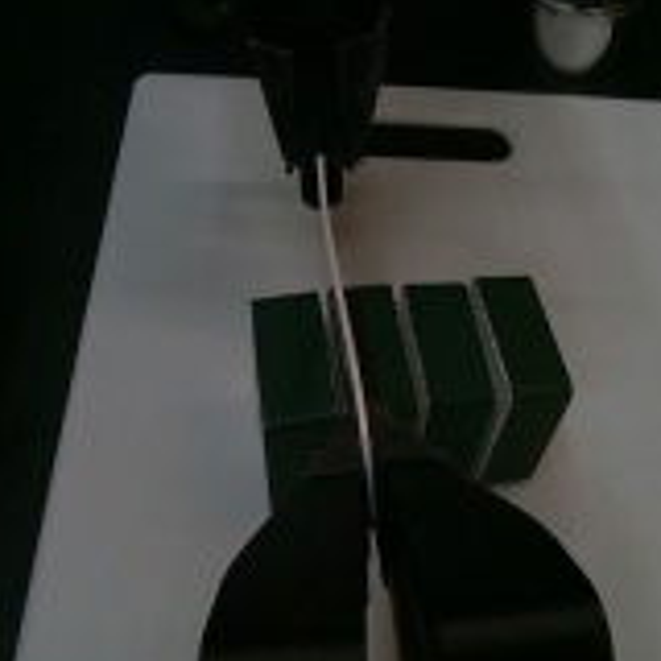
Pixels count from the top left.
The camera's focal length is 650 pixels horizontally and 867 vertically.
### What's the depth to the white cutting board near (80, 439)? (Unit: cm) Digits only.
22.1

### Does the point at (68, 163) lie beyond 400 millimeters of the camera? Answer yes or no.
No

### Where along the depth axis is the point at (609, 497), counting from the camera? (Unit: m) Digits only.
0.223

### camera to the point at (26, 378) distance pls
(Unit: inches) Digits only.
9.3

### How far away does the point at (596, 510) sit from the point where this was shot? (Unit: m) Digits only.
0.220

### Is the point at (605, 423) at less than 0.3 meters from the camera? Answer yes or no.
Yes

